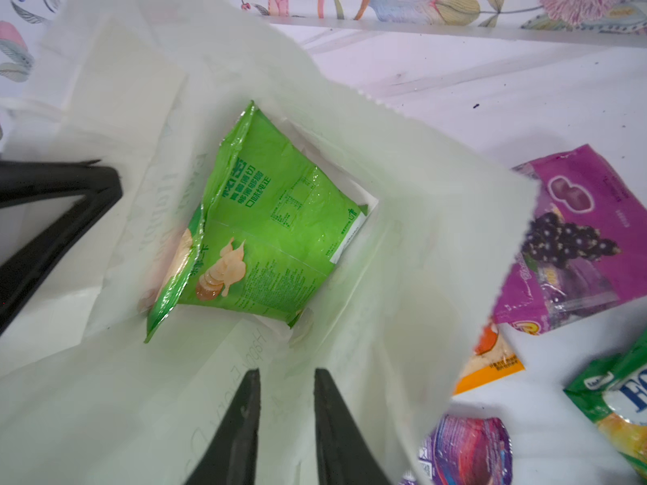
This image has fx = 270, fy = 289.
Aligning the TCP with the bright purple packet near (597, 256) requires a shift to the right.
Along the tool axis, the bright purple packet near (597, 256) sits beyond the tool tip by 14.3 centimeters.
The left-right offset of the green packet near (273, 226) with respect to the end effector is 0.7 centimeters to the left.
The along-axis distance from the fingertips to the green packet near (273, 226) works out to 17.1 centimeters.
